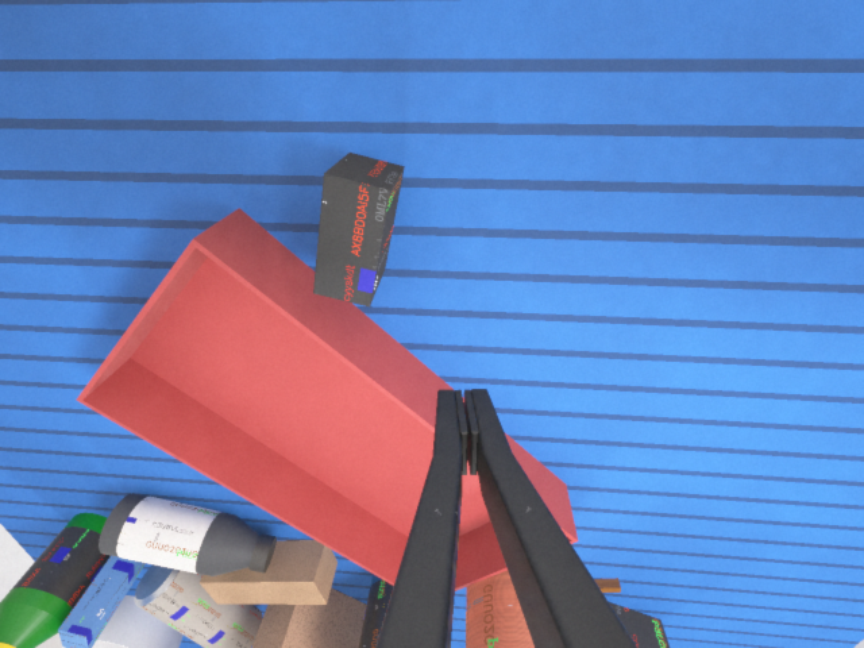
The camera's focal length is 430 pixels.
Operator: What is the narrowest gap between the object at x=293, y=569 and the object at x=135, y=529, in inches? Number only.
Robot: 0.2
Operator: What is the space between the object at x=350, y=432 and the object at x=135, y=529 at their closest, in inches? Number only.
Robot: 3.0
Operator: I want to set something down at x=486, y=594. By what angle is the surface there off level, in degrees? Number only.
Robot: 90
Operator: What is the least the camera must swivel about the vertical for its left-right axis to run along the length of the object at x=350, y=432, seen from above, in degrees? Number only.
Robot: 45
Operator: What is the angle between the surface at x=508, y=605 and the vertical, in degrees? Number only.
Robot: 0
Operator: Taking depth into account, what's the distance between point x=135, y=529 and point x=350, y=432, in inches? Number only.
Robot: 8.3
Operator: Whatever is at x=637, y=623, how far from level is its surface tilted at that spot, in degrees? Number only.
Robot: 90
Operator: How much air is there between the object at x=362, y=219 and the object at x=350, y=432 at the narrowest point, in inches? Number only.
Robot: 0.7
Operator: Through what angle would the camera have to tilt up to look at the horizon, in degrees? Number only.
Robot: 57
